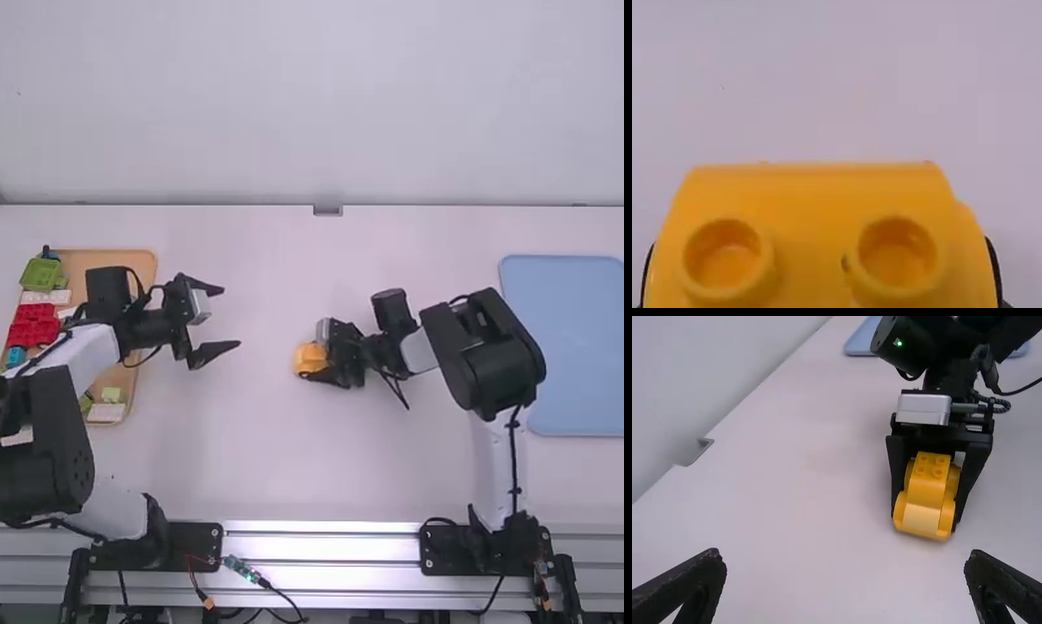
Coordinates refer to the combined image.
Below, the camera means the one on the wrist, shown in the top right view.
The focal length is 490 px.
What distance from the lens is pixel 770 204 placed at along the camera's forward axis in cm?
7.6

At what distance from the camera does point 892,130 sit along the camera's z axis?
13.7 cm

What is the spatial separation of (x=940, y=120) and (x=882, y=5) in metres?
0.057

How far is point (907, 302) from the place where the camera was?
0.209ft

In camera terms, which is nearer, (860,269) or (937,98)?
(860,269)

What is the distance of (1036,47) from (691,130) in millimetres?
110

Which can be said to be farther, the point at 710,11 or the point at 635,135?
the point at 710,11

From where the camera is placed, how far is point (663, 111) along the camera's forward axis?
0.478 ft

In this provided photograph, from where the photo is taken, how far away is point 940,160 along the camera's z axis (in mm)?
130

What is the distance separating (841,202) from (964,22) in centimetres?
11.2

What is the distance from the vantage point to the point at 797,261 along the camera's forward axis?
0.069 metres

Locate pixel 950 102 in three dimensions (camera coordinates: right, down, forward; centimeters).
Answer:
(3.3, -1.5, 14.3)

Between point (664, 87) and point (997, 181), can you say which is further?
point (664, 87)

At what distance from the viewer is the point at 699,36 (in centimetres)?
16.7

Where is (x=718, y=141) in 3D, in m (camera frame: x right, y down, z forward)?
(-0.034, -0.004, 0.138)

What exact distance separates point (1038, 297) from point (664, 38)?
5.50 inches

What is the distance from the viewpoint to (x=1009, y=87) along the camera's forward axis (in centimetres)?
14.6
